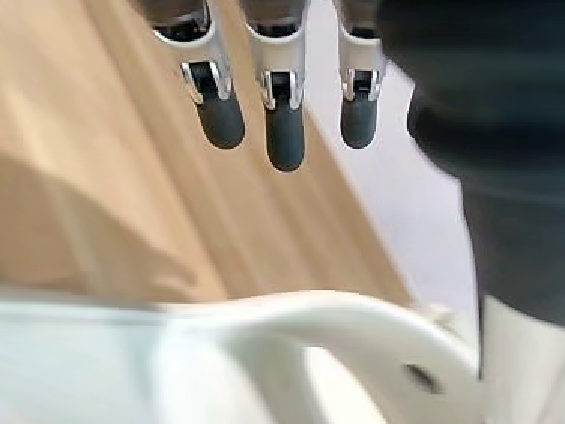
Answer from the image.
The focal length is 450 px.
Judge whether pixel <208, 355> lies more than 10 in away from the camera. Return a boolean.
False
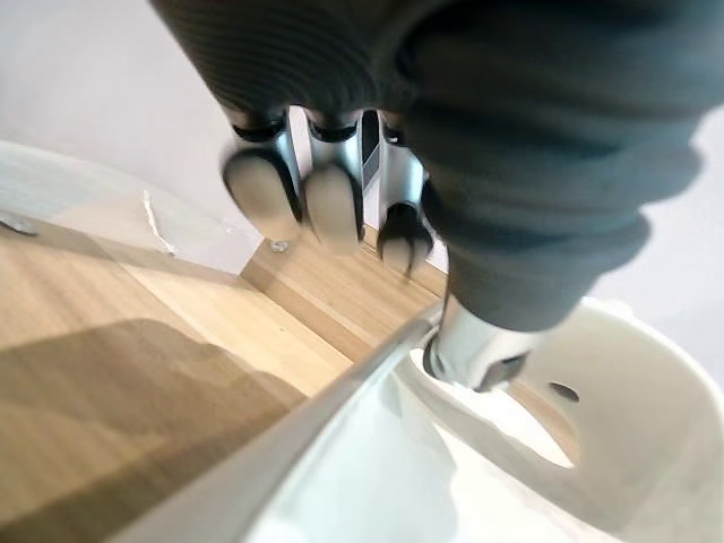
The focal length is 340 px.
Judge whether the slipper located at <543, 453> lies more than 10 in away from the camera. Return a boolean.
False
